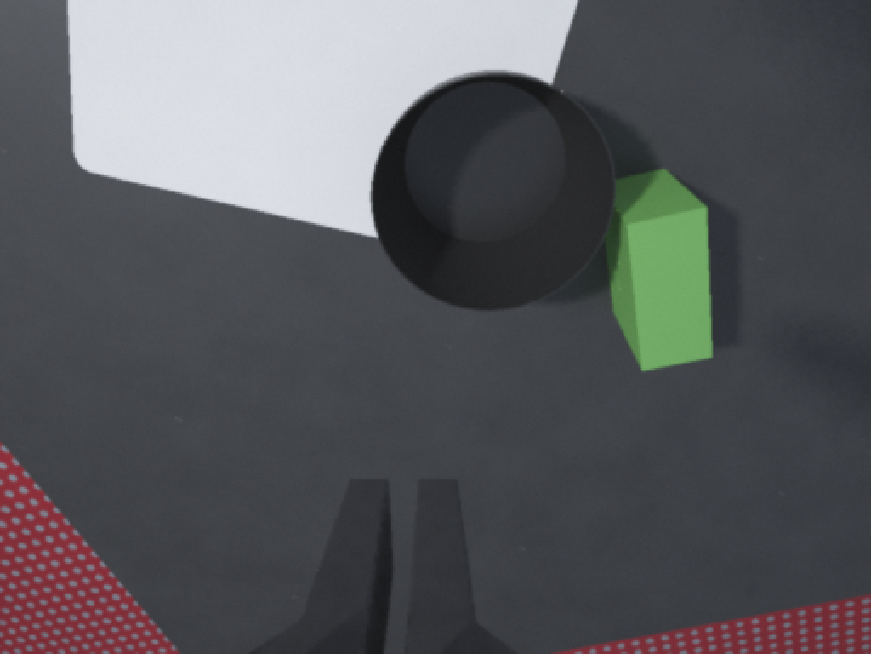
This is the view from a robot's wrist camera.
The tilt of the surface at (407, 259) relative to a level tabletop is 84 deg.
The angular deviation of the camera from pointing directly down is 30 deg.
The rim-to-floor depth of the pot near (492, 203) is 3.2 in.
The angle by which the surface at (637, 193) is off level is 90 deg.
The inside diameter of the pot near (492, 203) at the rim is 5.7 in.
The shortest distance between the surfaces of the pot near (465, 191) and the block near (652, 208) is 0.4 in.
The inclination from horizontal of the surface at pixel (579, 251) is 85 deg.
